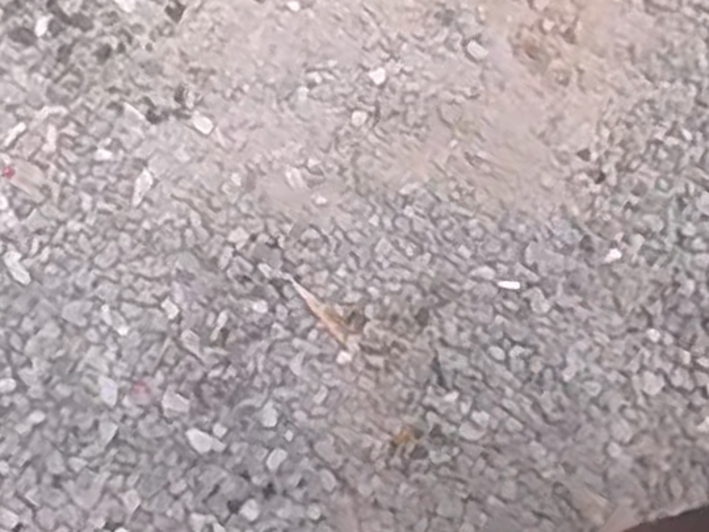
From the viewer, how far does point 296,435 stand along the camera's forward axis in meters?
1.098

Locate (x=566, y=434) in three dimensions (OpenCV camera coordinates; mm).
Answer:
(244, 194, 1161)

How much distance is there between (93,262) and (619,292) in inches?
24.19

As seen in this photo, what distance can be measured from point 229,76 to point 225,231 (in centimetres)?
17.2

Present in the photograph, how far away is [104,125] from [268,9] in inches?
8.80

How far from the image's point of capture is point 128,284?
1063 mm

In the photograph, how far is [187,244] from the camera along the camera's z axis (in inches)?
42.66

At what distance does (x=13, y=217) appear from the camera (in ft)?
3.407

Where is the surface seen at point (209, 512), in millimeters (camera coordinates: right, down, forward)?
(-155, 262, 1056)

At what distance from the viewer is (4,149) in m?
1.043

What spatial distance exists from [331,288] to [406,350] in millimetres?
112

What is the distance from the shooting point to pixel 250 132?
1107 mm

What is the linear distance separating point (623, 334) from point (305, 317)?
15.16 inches

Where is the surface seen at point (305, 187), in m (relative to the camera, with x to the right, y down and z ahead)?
(-0.056, -0.088, 1.122)

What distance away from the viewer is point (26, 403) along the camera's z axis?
103.3 centimetres

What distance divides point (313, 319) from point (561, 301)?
0.977 feet

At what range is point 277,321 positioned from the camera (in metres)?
1.106

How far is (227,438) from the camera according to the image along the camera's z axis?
107.9 centimetres
